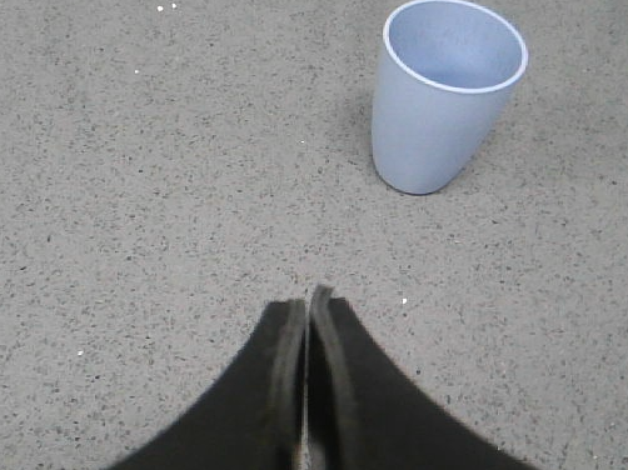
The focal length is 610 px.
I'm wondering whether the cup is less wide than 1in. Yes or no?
No.

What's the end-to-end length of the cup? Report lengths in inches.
4.6

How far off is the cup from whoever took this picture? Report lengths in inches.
15.0

